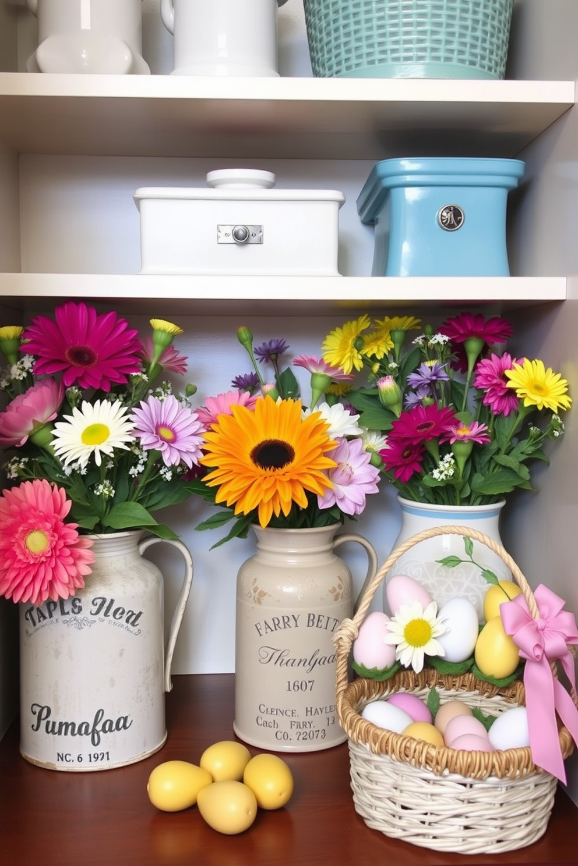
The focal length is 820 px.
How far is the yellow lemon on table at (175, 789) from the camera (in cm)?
83.5
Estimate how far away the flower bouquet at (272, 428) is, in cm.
92.5
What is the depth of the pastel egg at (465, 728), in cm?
81.2
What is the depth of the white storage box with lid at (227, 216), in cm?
94.3
